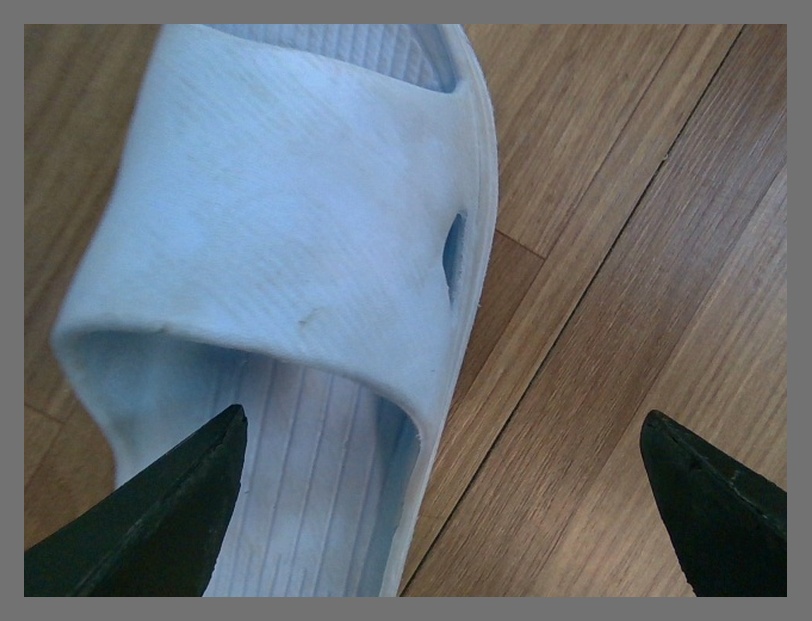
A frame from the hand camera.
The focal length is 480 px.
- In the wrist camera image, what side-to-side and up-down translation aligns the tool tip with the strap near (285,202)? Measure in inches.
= left by 1.2 / up by 1.7
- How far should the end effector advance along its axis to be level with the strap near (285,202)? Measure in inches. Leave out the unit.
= 0.4
